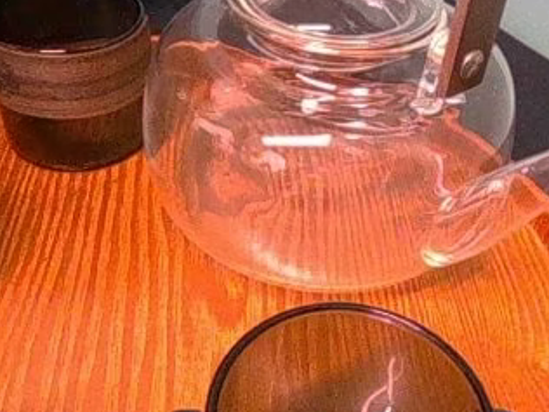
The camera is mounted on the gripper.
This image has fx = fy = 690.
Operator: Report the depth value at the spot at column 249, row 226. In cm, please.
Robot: 24.1 cm
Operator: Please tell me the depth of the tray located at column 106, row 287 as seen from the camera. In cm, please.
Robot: 25.8 cm
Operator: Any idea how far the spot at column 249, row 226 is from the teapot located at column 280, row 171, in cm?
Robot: 2.5 cm
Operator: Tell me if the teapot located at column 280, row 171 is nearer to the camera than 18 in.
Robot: yes
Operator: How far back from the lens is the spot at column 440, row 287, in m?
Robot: 0.264 m
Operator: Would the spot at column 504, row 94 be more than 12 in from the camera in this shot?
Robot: no
